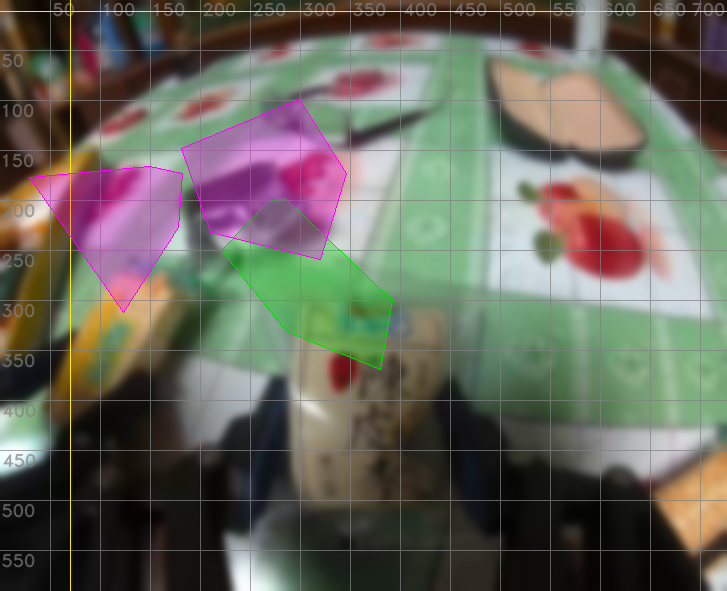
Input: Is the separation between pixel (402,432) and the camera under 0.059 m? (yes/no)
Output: no
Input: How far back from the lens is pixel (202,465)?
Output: 0.069 m
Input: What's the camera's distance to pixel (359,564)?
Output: 0.100 m
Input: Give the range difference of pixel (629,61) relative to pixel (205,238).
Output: 0.607 m
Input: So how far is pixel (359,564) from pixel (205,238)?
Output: 0.164 m
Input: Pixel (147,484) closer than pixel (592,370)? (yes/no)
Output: yes
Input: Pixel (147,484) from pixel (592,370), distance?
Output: 0.162 m
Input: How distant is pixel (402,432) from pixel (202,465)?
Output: 0.051 m
